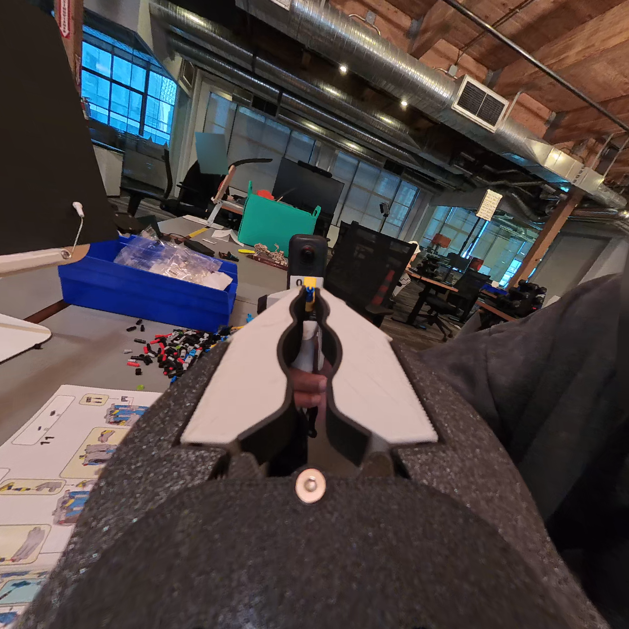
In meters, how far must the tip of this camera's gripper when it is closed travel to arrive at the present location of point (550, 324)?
0.397

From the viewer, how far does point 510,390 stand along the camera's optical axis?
0.377 m

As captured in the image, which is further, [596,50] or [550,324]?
[596,50]

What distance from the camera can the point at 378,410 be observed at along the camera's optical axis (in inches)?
2.78

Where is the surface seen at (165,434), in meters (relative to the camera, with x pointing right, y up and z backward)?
(-0.036, -0.029, -0.064)

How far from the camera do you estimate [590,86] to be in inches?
120.95

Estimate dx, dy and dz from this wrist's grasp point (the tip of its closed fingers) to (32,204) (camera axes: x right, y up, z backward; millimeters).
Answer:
(-341, 118, -166)

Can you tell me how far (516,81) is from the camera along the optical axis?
10.471 ft

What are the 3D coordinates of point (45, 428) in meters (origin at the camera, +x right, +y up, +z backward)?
(-0.279, -0.119, -0.274)

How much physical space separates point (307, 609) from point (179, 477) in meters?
0.034

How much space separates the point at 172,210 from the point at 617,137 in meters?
5.969

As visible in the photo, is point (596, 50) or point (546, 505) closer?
point (546, 505)

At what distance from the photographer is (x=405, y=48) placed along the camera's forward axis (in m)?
3.368

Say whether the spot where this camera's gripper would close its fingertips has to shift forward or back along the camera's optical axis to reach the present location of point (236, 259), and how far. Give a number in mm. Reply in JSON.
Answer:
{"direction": "forward", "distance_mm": 952}

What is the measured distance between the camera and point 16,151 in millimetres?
305

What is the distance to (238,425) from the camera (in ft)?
0.219

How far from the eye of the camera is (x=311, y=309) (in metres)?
0.140

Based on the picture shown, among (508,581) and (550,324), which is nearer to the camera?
(508,581)

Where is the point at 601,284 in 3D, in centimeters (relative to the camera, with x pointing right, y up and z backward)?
(37.7, 3.9, -34.7)

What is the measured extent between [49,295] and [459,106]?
4.156 metres

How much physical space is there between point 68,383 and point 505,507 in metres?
0.450

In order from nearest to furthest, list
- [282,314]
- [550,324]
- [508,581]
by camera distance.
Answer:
[508,581] < [282,314] < [550,324]

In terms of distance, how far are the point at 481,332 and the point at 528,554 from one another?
50.5cm

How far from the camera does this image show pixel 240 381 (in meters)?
0.079

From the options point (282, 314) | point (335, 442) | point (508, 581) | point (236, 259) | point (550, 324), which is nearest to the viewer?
point (508, 581)

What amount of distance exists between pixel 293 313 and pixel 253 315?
1.946ft

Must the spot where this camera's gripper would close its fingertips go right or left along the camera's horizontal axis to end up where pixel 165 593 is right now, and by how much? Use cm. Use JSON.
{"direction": "left", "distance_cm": 2.2}
